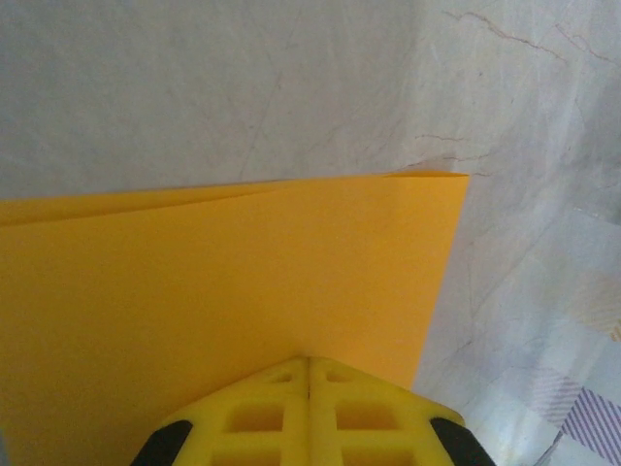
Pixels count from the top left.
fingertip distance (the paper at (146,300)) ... 1.9 in
